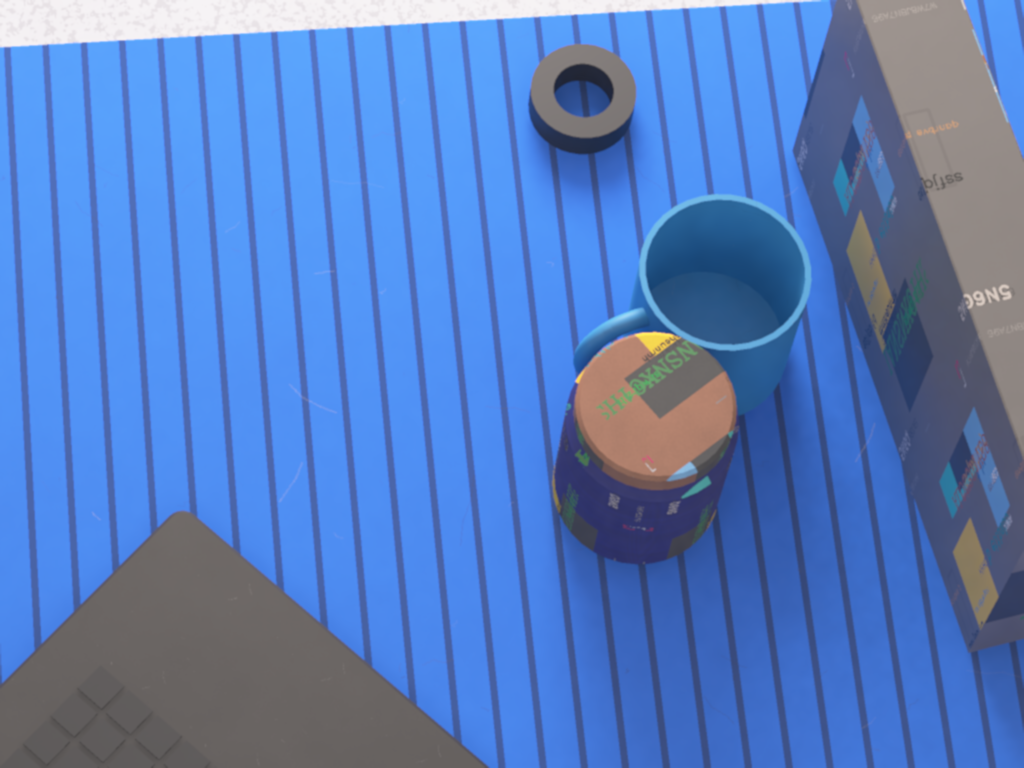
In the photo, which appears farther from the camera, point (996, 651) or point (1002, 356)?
point (996, 651)

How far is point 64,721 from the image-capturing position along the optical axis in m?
1.74

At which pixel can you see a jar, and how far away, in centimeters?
[645,448], 171.1 centimeters

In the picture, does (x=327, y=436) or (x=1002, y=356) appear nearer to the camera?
(x=1002, y=356)

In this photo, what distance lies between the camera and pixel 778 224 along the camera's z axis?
179.2 centimetres

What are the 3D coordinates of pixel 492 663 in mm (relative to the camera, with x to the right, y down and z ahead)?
(-10, 138, 1779)

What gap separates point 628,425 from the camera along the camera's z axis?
1.72m

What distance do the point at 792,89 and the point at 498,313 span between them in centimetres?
20.8

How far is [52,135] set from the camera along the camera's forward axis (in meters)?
1.88

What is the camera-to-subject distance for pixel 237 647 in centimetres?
176.1

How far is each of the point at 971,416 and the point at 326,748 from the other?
1.147 ft

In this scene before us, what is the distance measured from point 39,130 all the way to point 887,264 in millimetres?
451

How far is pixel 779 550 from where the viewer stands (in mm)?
1813

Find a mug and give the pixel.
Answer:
[719, 290]

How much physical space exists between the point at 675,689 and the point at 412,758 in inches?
5.41

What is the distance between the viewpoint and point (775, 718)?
69.96 inches

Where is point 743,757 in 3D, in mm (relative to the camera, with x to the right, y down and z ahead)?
(114, 184, 1768)

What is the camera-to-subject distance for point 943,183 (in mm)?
1687
